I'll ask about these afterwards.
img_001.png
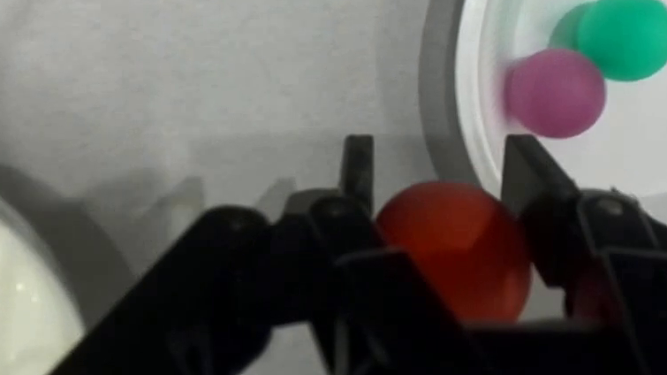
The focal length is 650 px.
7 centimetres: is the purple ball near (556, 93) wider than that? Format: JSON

{"answer": false}

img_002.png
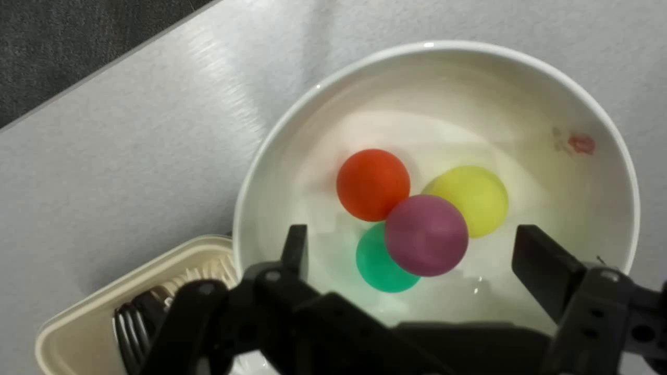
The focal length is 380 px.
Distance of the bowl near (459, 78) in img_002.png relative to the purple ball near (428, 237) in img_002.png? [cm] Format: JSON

{"answer_cm": 7.4}

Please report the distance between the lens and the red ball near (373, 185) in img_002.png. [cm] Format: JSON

{"answer_cm": 21.2}

